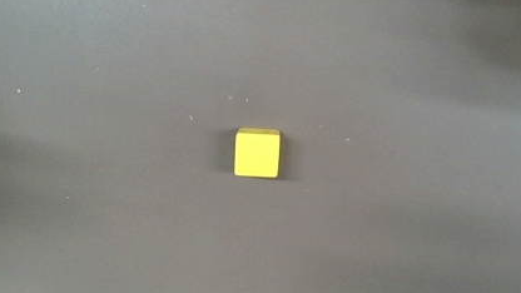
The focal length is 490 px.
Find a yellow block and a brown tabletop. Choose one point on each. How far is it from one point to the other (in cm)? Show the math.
Yellow block: at (257, 152), depth ≈ 54.9 cm
Brown tabletop: at (38, 43), depth ≈ 59.1 cm
Offset in the image plane ≈ 30.0 cm
Depth offset = 59.1 - 54.9 = 4.2 cm
Distance = sqrt(offset in the image plane^2 + depth offset^2) = sqrt(30.0^2 + 4.2^2) = 30.3 cm
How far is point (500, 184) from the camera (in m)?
0.59
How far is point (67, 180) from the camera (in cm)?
62.3
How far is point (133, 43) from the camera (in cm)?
58.5
